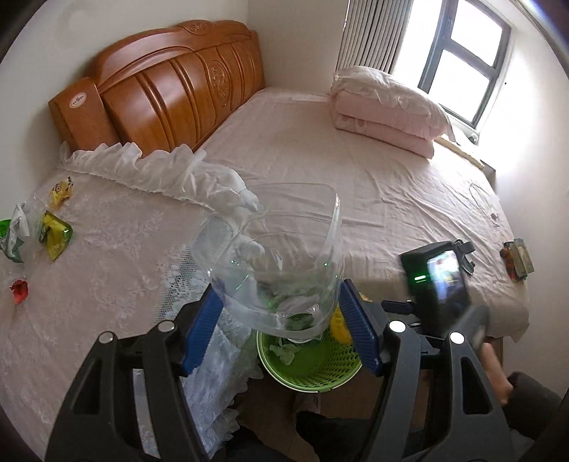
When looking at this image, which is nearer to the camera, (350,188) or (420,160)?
(350,188)

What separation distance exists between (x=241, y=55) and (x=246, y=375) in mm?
1550

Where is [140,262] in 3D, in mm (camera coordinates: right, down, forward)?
(-170, 37, 226)

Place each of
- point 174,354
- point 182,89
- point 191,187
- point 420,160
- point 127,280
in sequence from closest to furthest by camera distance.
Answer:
point 174,354
point 127,280
point 191,187
point 182,89
point 420,160

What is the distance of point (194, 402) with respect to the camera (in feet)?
0.808

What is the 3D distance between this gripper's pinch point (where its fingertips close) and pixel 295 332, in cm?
3.8

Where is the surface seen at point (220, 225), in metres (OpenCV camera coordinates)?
(-0.081, -0.009, 0.292)

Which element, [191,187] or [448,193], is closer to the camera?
[191,187]

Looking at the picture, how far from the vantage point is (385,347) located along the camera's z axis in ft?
0.218

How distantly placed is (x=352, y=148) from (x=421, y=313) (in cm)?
99.5

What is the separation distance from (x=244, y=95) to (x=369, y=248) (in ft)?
3.797

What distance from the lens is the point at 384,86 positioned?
2.820 ft

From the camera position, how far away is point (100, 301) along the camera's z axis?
0.188 meters

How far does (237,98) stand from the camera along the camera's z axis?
1.087 metres

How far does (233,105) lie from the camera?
1.082m

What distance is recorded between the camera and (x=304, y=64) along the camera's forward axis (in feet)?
4.208

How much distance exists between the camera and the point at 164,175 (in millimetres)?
301

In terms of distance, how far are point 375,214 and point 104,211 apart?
0.777 metres

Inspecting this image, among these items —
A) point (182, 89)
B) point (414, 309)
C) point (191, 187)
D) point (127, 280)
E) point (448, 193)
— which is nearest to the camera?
point (414, 309)

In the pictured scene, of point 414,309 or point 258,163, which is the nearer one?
point 414,309

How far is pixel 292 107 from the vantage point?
3.955 feet

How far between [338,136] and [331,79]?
2.398ft

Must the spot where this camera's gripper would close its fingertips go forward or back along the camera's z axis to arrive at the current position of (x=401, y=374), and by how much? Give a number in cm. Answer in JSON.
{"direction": "back", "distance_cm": 8.2}

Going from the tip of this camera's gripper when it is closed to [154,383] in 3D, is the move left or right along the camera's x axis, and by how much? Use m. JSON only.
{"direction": "left", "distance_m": 0.037}

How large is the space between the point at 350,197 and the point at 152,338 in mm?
790

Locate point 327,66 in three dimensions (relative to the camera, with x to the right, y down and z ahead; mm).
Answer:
(349, -1231, 1261)

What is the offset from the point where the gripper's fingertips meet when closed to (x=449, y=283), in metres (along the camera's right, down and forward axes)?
(0.157, 0.013, 0.024)
